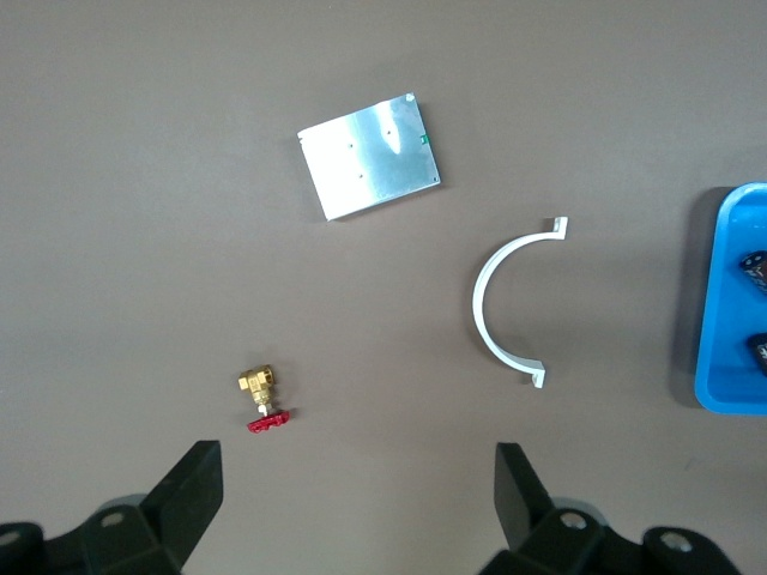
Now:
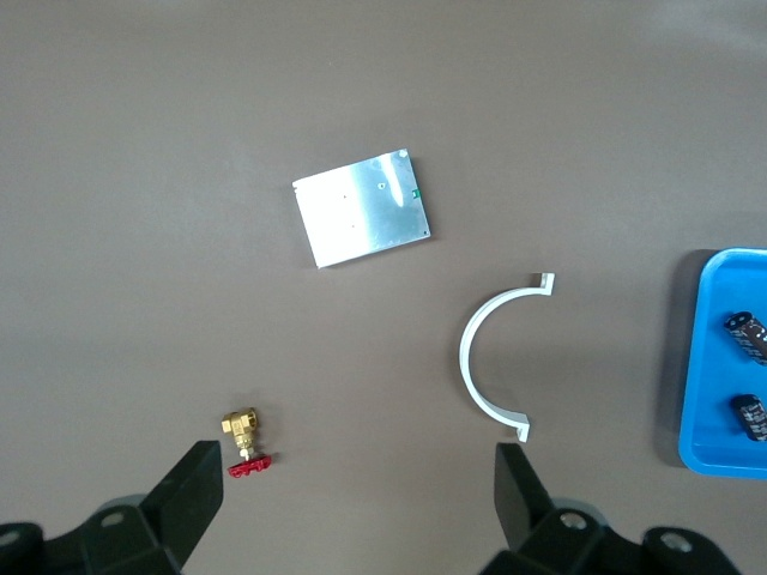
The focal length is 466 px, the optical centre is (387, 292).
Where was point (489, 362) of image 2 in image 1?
[503, 309]
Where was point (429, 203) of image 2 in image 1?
[438, 149]
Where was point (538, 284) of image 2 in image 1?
[551, 229]
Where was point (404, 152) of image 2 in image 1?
[411, 96]
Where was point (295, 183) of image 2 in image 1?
[300, 134]
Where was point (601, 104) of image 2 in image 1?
[613, 38]
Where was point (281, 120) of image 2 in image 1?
[282, 69]
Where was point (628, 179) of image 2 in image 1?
[642, 116]
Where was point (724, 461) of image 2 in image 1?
[740, 400]
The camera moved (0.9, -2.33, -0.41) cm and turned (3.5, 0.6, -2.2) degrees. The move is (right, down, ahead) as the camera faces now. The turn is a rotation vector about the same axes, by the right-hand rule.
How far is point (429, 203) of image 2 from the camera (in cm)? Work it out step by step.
Match in image 1: (438, 149)
Lens distortion: small
Corrected for the turn = (438, 149) rotated by (-3.5, -0.6, 2.2) degrees = (437, 182)
Parallax in y = 182 - 203 = -21 px
Pixels from centre = 182 - 292 = -110 px
Depth = (focal length * move down - pixels from centre * move ahead) / parallax = (466 * (-2.33) - (-110) * (-0.41)) / (-21) = (-1085.78 - 45.1) / (-21) = -1130.88 / (-21) = 53.9 cm
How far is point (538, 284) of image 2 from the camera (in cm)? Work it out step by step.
Match in image 1: (551, 229)
Lens distortion: small
Corrected for the turn = (551, 229) rotated by (-3.5, -0.6, 2.2) degrees = (546, 264)
Parallax in y = 264 - 284 = -20 px
Pixels from centre = 264 - 292 = -28 px
Depth = (focal length * move down - pixels from centre * move ahead) / parallax = (466 * (-2.33) - (-28) * (-0.41)) / (-20) = (-1085.78 - 11.48) / (-20) = -1097.26 / (-20) = 54.9 cm
